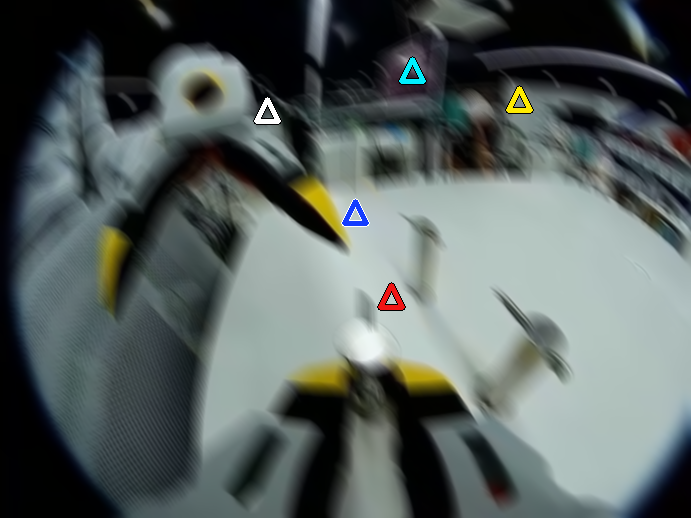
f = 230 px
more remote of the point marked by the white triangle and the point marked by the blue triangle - the point marked by the white triangle
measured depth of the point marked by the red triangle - 188 millimetres
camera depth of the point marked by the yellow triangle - 3247 millimetres
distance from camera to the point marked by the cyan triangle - 487 millimetres
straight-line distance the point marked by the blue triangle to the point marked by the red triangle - 195 millimetres
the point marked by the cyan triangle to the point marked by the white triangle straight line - 5377 millimetres
